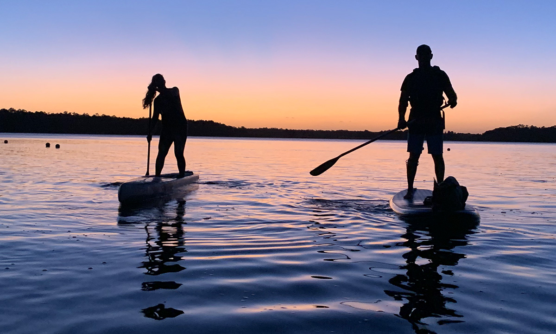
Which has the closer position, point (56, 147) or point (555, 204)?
point (555, 204)

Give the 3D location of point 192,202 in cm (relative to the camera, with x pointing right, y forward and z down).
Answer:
(-194, 968, 79)

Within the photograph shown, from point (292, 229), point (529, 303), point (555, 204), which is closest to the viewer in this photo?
point (529, 303)

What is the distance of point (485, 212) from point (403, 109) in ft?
8.71

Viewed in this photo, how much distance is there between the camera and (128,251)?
5055 millimetres

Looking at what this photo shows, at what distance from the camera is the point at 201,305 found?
332cm

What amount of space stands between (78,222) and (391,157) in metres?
29.0

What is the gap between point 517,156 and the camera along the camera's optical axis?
37.4 meters

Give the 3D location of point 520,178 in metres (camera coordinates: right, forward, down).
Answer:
(9.05, 15.98, 0.42)

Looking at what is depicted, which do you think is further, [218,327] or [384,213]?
[384,213]

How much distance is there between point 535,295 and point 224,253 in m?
3.13

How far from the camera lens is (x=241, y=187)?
12.6 meters

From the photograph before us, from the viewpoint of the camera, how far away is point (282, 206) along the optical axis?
9.09m

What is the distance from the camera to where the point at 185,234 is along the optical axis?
615 centimetres

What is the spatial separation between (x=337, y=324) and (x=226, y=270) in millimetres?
1614

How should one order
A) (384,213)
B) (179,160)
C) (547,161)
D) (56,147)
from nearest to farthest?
(384,213)
(179,160)
(547,161)
(56,147)

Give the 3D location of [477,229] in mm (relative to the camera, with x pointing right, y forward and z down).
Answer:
(3096, 6645, 974)

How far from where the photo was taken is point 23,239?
558cm

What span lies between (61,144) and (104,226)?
157 feet

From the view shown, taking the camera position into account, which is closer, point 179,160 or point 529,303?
point 529,303

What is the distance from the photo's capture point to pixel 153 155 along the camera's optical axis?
31031 mm

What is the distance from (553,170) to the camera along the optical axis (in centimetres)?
2089

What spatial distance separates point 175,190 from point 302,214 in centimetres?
427
